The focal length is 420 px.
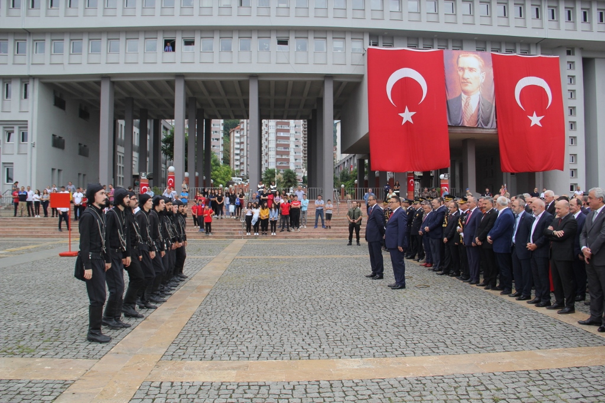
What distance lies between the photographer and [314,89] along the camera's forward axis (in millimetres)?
36312

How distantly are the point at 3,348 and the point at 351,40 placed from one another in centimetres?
3080

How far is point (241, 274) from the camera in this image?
10.1 metres

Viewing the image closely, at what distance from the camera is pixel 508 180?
37125 mm

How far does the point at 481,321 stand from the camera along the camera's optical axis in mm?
6164

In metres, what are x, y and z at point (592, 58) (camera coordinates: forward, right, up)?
(36.31, 25.36, 12.49)

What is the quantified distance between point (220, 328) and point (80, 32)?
1312 inches

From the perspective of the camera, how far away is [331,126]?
33.0 m

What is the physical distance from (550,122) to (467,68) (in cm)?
735

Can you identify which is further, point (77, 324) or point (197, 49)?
point (197, 49)

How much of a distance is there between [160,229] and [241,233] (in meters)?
12.9

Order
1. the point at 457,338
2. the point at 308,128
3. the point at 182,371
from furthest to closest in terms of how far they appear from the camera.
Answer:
the point at 308,128 → the point at 457,338 → the point at 182,371

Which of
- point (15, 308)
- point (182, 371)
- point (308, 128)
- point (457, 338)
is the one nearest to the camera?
point (182, 371)

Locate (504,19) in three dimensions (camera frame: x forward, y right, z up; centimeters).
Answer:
(3250, 1582, 1427)

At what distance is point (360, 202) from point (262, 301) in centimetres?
2006

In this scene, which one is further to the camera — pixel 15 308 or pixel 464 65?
pixel 464 65

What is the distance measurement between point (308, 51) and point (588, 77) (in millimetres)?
25548

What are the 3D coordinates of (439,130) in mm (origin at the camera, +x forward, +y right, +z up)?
(28641, 9461, 4924)

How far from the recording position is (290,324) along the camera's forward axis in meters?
6.01

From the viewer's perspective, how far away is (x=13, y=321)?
20.2 ft

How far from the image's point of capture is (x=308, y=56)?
3112cm

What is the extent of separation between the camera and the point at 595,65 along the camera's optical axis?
36.2 metres

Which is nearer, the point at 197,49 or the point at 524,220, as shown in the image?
the point at 524,220
